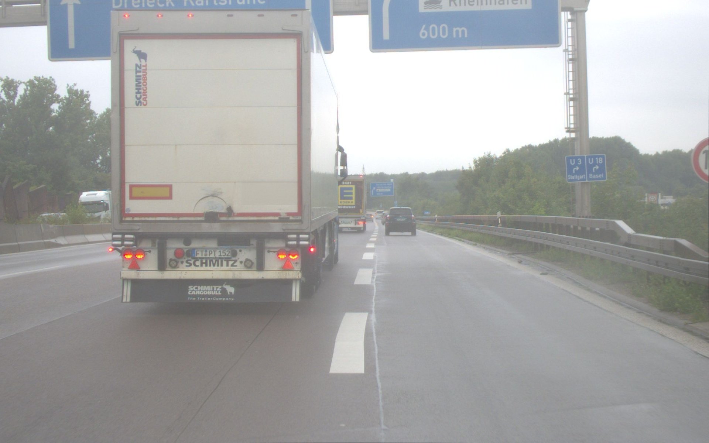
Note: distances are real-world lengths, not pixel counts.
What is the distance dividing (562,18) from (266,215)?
25.9 metres

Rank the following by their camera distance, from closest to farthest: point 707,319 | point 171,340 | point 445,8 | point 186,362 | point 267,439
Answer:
point 267,439 < point 186,362 < point 171,340 < point 707,319 < point 445,8

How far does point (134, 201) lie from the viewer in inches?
607

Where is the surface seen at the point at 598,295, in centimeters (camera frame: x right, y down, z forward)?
(396, 125, 2040)

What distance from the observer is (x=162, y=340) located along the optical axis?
532 inches

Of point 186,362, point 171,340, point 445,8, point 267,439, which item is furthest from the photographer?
point 445,8

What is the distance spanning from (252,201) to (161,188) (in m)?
1.11

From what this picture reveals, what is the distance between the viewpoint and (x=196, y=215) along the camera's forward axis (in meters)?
15.4

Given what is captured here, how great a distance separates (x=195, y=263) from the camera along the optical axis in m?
15.4

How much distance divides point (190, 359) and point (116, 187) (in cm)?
393

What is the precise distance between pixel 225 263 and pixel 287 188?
3.88 ft

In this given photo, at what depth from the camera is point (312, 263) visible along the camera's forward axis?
700 inches

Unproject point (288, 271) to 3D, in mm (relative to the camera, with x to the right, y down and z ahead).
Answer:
(-774, 663, 15364)

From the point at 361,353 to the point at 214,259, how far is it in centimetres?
355

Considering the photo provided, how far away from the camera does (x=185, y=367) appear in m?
11.4

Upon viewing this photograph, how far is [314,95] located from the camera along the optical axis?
15330 mm

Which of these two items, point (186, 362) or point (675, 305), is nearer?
point (186, 362)

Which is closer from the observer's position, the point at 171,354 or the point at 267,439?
the point at 267,439

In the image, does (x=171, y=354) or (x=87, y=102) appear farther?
(x=87, y=102)

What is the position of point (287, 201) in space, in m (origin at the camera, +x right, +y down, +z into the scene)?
(-0.78, -0.18, 15.37)

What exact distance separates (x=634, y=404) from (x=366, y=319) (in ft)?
22.8

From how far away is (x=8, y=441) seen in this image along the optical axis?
26.0ft

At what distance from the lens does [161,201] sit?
50.6 feet
